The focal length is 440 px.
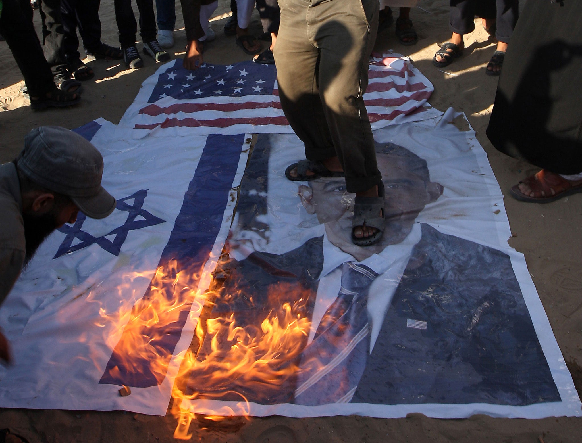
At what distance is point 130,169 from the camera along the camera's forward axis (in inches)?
124

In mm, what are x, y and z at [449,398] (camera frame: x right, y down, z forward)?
(645, 719, 1774)

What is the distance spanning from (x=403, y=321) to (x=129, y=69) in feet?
13.2

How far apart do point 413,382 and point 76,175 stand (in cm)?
157

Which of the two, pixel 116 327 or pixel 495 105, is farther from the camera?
pixel 495 105

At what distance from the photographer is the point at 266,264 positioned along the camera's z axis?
7.81ft

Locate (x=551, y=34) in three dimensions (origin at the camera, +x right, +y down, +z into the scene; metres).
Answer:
(1.40, -1.01, 2.35)

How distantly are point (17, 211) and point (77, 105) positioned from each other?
2.98 m

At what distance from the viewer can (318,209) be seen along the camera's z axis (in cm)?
273

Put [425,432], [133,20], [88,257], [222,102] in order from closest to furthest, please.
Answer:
[425,432]
[88,257]
[222,102]
[133,20]

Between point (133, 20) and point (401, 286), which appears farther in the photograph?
point (133, 20)

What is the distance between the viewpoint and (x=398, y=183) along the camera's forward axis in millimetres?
2830

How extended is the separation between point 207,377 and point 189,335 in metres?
0.24

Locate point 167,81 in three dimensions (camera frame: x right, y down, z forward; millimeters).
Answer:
(-1183, -1346, 4180)

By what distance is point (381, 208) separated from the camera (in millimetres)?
2480

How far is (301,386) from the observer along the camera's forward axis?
6.07ft

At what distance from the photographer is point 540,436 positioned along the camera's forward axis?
166 cm

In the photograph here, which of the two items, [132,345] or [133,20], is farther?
[133,20]

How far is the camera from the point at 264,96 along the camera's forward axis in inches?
151

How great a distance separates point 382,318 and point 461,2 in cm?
329

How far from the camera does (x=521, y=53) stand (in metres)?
2.53

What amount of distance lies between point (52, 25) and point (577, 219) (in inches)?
177

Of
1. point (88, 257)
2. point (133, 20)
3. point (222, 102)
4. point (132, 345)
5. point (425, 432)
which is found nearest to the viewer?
point (425, 432)
